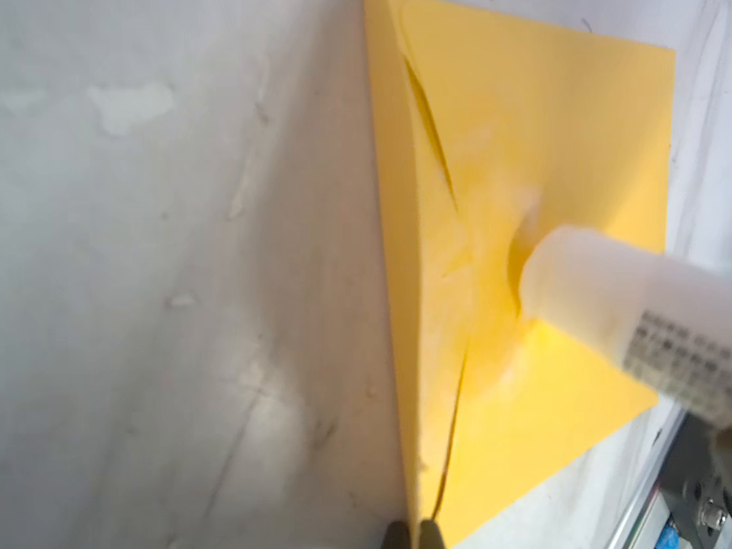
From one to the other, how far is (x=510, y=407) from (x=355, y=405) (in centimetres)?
4.6

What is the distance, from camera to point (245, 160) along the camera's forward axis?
0.07 m

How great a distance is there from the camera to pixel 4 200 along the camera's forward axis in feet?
0.19

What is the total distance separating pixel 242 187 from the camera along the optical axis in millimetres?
70

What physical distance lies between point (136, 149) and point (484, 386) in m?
0.08

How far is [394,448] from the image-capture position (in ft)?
0.31

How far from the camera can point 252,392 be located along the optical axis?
75mm

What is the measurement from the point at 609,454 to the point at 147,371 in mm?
146

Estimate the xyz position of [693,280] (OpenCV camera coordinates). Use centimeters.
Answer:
(6.3, 0.1, 7.8)

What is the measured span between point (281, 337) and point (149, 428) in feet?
0.07

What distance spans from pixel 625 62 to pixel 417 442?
0.11 meters

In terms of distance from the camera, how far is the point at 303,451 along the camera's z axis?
3.22 inches

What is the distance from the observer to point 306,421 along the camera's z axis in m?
0.08

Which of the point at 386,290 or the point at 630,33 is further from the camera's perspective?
the point at 630,33

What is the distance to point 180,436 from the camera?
0.07 meters

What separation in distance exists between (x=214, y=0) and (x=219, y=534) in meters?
0.08

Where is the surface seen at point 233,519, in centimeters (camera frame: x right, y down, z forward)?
(-2.2, 3.9, 7.7)

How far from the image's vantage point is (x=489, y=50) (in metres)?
0.09

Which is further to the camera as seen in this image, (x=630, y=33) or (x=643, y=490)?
(x=643, y=490)

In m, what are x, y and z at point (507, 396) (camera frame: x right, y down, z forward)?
(0.036, 0.029, 0.108)

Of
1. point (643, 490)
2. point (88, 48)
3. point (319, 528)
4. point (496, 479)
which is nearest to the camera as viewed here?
point (88, 48)

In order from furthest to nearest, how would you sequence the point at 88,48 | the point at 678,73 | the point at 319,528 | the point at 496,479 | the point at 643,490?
1. the point at 643,490
2. the point at 678,73
3. the point at 496,479
4. the point at 319,528
5. the point at 88,48

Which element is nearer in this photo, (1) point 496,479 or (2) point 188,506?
(2) point 188,506
